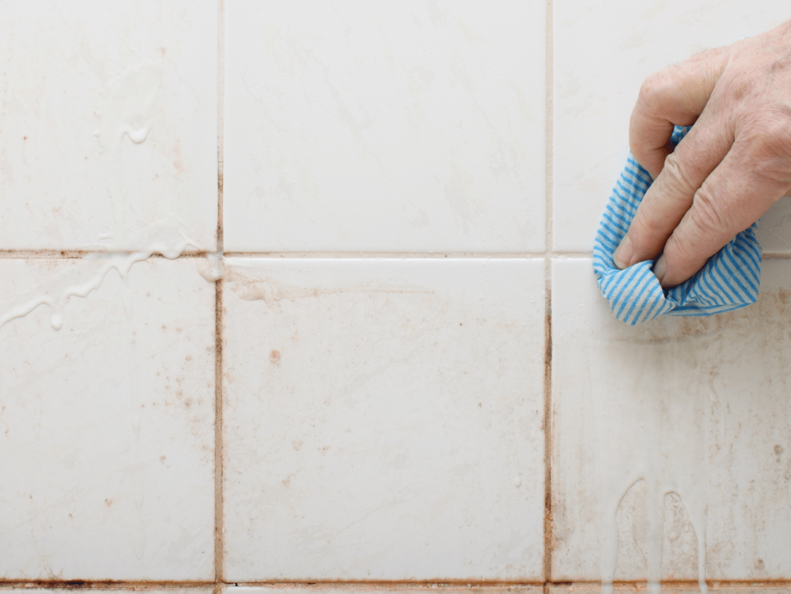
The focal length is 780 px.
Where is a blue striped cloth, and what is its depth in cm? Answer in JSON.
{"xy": [640, 280], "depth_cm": 35.1}
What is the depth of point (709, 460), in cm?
37.7
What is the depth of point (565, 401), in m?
0.378
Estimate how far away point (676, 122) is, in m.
0.350
